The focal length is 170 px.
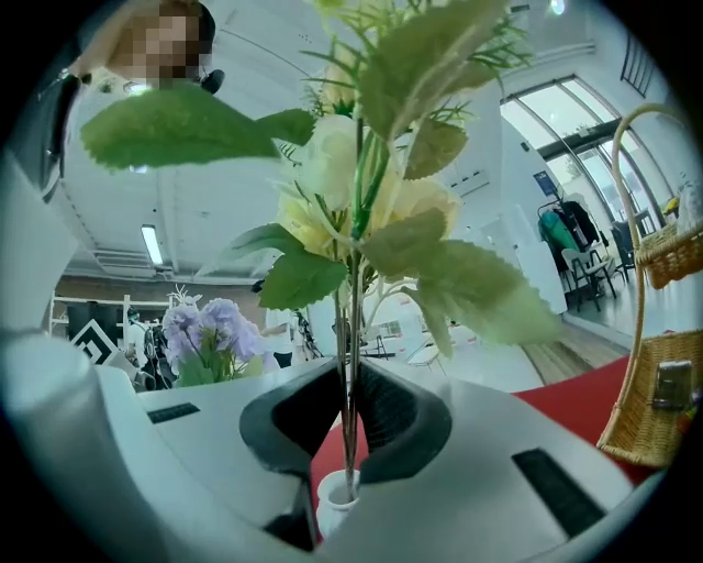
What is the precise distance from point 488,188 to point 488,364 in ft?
9.736

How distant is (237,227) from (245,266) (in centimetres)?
153.8

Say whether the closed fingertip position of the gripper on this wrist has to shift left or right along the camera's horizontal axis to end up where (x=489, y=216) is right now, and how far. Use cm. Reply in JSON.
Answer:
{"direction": "right", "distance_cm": 242.7}

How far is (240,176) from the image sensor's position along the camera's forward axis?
5.522 feet

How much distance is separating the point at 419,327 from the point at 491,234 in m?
2.127

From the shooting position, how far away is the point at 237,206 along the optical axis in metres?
2.127

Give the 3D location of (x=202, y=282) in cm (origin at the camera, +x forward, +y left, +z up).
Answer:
(350.8, 396.0, -11.6)

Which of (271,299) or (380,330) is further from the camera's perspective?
(380,330)

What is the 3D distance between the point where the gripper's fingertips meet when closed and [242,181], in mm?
2571

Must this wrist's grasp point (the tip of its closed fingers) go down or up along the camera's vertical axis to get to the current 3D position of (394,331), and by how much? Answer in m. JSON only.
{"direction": "down", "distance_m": 1.082}

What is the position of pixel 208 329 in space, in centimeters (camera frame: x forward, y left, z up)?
(13.4, 14.8, -5.3)

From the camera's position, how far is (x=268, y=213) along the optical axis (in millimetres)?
2498

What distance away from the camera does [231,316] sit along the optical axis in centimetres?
14.7

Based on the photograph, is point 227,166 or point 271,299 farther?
point 227,166

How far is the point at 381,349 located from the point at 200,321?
3486 millimetres

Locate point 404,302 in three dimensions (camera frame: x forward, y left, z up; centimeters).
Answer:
(343.4, -113.1, -54.2)

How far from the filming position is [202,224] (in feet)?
7.186

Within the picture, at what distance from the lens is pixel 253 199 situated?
2111mm

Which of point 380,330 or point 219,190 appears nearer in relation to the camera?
point 219,190

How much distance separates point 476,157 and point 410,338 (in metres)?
3.484

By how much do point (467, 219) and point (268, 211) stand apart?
3496 mm

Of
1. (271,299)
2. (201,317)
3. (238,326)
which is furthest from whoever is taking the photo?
(238,326)

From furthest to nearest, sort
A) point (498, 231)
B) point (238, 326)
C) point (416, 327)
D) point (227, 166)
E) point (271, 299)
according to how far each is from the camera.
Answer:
point (416, 327) → point (498, 231) → point (227, 166) → point (238, 326) → point (271, 299)

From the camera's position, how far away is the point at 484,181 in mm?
2334

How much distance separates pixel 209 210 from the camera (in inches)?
78.45

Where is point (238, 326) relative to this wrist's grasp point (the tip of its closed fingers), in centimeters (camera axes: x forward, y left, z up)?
(5.1, 11.8, 0.0)

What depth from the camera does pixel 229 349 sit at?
145 mm
